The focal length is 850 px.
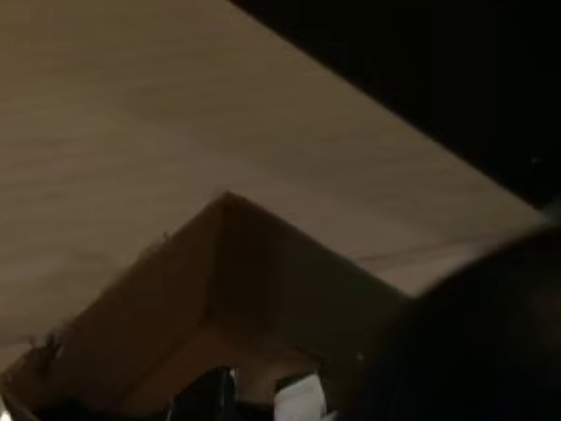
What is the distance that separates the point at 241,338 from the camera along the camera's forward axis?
80.5 centimetres

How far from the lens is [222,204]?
2.444 ft

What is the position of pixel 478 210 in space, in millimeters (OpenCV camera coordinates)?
(224, 2, 985)

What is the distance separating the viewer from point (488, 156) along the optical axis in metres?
1.008

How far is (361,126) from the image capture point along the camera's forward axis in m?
1.072

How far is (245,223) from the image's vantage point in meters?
0.747

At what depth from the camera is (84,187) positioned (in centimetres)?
95.2

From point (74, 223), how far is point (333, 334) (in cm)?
32.9

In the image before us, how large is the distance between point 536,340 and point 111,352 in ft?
2.062

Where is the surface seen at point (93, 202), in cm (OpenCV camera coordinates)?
(-21.0, -0.8, 93.7)

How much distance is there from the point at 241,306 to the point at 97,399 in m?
0.174

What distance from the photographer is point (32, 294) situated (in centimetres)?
84.4

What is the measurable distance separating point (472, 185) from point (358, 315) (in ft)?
1.151

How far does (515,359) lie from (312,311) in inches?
26.15

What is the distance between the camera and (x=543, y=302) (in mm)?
96

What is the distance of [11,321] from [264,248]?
0.271 meters

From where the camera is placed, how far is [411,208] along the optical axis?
38.46 inches

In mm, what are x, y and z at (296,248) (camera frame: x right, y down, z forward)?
(12, 34, 726)
